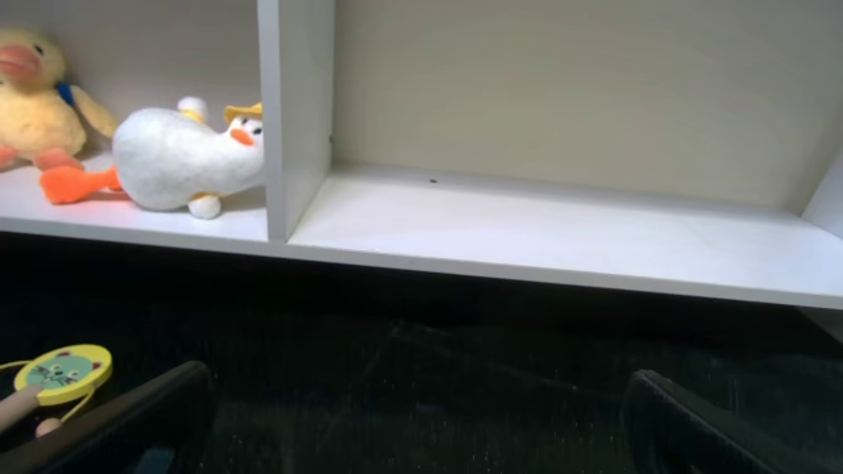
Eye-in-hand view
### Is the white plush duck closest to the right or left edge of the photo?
Left

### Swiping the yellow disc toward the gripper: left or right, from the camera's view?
Right

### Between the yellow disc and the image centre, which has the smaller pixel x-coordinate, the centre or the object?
The object

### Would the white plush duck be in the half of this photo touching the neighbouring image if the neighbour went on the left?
Yes

